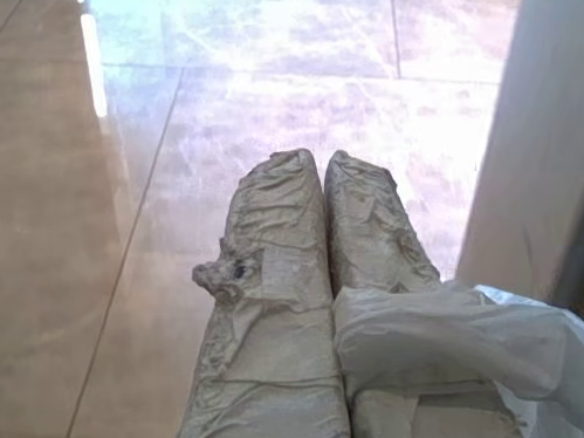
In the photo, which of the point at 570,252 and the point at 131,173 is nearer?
the point at 570,252

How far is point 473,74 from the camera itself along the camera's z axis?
1497 mm

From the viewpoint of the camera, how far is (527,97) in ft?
1.51

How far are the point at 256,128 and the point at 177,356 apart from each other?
0.51 metres

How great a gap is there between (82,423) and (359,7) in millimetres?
1167

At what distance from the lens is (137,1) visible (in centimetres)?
169.0

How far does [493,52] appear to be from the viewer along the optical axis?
1579 millimetres

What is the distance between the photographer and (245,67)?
149.0 centimetres

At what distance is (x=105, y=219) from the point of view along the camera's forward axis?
1136 millimetres

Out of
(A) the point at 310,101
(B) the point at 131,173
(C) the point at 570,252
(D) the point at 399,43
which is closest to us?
(C) the point at 570,252

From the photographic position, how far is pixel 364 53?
154.7cm

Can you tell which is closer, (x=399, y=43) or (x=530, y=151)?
(x=530, y=151)

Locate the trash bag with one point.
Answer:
(521, 358)

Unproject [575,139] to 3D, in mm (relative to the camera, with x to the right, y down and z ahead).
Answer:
(136, -38, 371)

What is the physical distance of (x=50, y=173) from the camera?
1215 mm

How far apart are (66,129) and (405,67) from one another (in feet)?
2.20

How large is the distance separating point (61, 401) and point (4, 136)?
58.6 centimetres

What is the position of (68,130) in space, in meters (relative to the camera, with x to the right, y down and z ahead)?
(-0.396, -0.155, 1.309)
